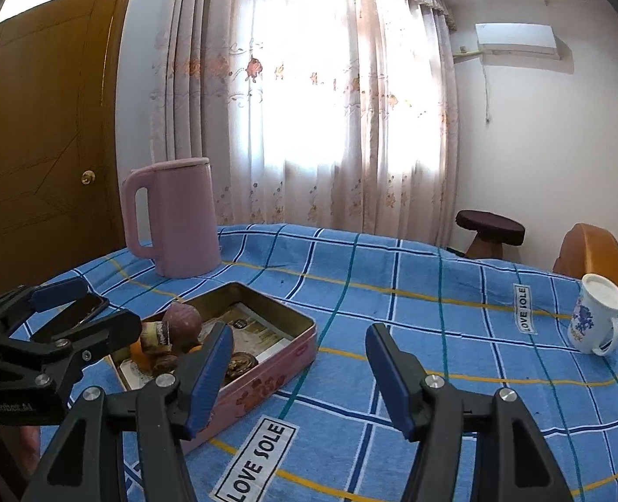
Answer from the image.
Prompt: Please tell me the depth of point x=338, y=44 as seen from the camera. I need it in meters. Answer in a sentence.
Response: The range from the camera to point x=338, y=44 is 1.14 metres.

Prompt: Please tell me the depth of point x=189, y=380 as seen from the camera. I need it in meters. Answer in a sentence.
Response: The range from the camera to point x=189, y=380 is 0.07 metres.

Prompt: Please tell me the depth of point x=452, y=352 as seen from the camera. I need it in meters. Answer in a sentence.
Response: The range from the camera to point x=452, y=352 is 0.28 metres.

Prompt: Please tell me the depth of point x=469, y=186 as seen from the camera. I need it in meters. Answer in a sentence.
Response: The range from the camera to point x=469, y=186 is 2.16 metres.

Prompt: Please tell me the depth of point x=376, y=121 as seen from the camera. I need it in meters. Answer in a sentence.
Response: The range from the camera to point x=376, y=121 is 1.45 metres.

